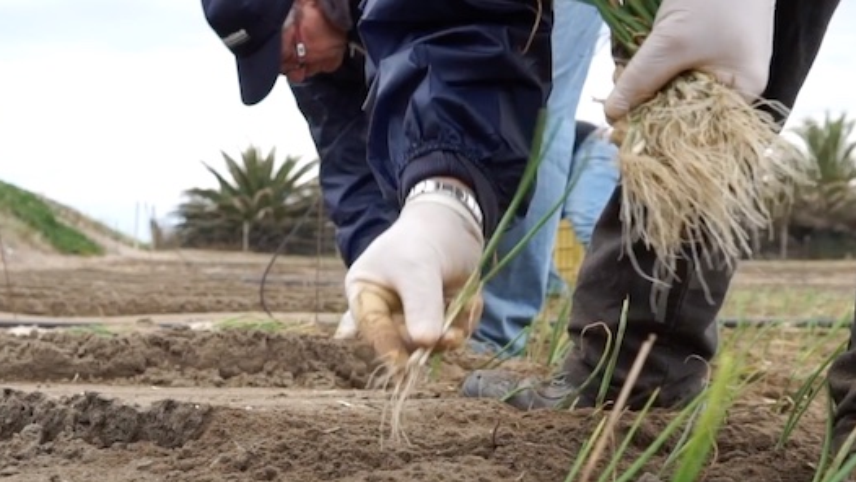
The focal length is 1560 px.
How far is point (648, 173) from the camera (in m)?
1.52
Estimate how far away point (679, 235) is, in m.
1.54
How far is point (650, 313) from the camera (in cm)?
177.9
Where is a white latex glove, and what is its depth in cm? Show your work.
Pixel: (417, 277)
Opposite edges: (381, 357), (453, 197)
Size in pixels = √((453 − 381)² + (357 − 197)²) = 175 px
True size ≈ 17.2 cm
Depth = focal length × true size / size in pixels = 1560 × 17.2 / 175 = 153.3 cm
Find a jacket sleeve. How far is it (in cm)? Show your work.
Pixel: (345, 157)
Opposite edges: (329, 74), (358, 256)
Size in pixels = √((358 − 329)² + (256 − 74)²) = 184 px
True size ≈ 29.4 cm
Depth = focal length × true size / size in pixels = 1560 × 29.4 / 184 = 249.3 cm
